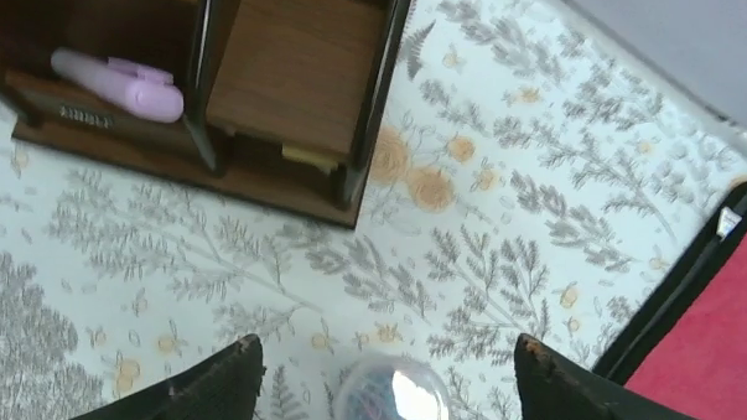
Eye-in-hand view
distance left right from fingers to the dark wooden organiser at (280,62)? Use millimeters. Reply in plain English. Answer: Probably 51mm to the left.
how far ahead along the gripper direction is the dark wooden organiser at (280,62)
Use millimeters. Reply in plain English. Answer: Around 143mm forward.
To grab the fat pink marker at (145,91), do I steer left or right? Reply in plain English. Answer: Left, no doubt.
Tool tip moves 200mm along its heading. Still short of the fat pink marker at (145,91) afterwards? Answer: No
